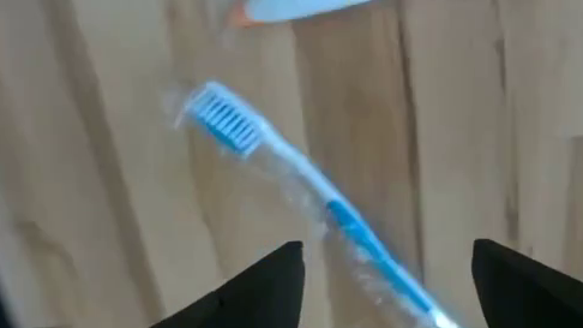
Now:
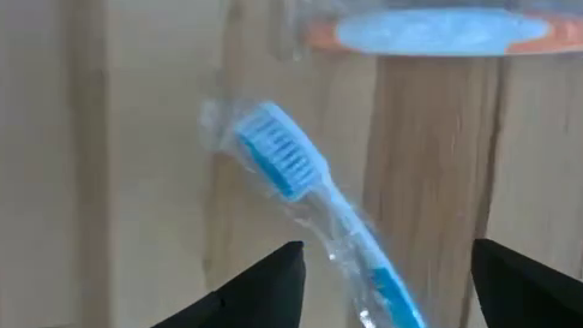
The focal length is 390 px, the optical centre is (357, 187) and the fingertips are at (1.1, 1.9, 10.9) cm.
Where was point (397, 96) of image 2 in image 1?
[313, 53]
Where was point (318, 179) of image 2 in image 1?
[262, 135]
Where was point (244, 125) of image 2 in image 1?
[194, 103]
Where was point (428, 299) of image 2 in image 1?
[382, 221]
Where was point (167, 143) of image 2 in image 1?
[148, 129]
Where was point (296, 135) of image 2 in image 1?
[236, 102]
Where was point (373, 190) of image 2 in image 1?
[313, 136]
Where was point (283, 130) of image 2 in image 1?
[225, 101]
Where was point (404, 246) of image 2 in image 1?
[349, 176]
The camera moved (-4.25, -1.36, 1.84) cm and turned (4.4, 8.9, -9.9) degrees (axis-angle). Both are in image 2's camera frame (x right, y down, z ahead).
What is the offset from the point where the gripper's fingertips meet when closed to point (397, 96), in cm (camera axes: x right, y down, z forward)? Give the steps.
In image 1: (313, 53)
Lens distortion: small
Corrected for the turn = (313, 53) rotated by (-4.4, -8.9, 9.9) degrees = (274, 72)
Shift in x = 274 - 397 = -123 px
Pixels from centre = 274 - 357 = -83 px
Depth = (focal length * move right - pixels from centre * move ahead) / shift = (390 * (-4.25) - (-83) * 1.84) / (-123) = (-1657.5 - (-152.72)) / (-123) = -1504.78 / (-123) = 12.2 cm
Right of the camera = (x - centre x) * depth / focal length = (397 - 357) * 12.2 / 390 = 1.3 cm
Down from the camera = (y - centre y) * depth / focal length = (96 - 187) * 12.2 / 390 = -2.8 cm
Offset = (right, down, depth) - fingertips = (1.3, -2.8, 12.2) - (1.1, 1.9, 10.9) = (0.2, -4.7, 1.3) cm
Between the fingers? no
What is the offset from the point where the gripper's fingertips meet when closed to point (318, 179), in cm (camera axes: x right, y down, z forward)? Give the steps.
In image 1: (262, 135)
Lens distortion: small
Corrected for the turn = (262, 135) rotated by (-4.4, -8.9, 9.9) degrees = (205, 142)
Shift in x = 205 - 318 = -113 px
Pixels from centre = 205 - 357 = -152 px
Depth = (focal length * move right - pixels from centre * move ahead) / shift = (390 * (-4.25) - (-152) * 1.84) / (-113) = (-1657.5 - (-279.68)) / (-113) = -1377.82 / (-113) = 12.2 cm
Right of the camera = (x - centre x) * depth / focal length = (318 - 357) * 12.2 / 390 = -1.2 cm
Down from the camera = (y - centre y) * depth / focal length = (179 - 187) * 12.2 / 390 = -0.3 cm
Offset = (right, down, depth) - fingertips = (-1.2, -0.3, 12.2) - (1.1, 1.9, 10.9) = (-2.3, -2.2, 1.3) cm
Between the fingers? no
